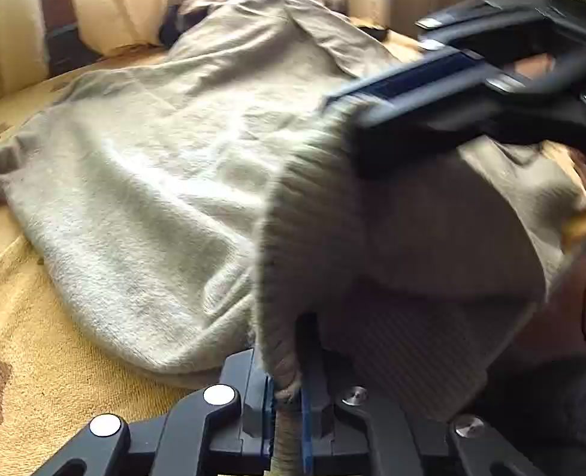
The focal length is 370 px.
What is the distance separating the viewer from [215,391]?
7.9cm

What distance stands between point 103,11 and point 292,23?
30.8cm

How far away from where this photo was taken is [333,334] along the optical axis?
12.8 cm

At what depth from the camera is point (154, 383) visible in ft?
0.565

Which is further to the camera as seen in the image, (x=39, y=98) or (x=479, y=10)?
(x=39, y=98)

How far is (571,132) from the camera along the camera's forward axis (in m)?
0.087

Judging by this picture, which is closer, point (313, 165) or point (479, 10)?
point (313, 165)

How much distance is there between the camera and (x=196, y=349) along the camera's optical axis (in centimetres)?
17.0

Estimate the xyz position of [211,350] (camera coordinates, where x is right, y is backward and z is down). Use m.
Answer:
(-0.039, -0.170, 0.055)

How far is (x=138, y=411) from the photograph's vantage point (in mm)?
160

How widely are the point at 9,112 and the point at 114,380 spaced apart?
20.34 inches

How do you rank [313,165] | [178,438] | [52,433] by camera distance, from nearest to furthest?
[178,438]
[313,165]
[52,433]

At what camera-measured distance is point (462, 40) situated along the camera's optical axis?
0.432ft

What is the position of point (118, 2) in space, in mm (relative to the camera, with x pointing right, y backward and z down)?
(-271, -442, -366)

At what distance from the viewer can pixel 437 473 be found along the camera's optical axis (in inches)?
2.51

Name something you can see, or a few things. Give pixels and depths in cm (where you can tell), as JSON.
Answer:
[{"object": "ribbed hem", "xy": [284, 260]}, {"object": "grey knit sweater", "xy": [140, 194], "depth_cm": 26.8}]

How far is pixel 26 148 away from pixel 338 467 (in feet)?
1.324

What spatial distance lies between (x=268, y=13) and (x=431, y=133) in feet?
1.614
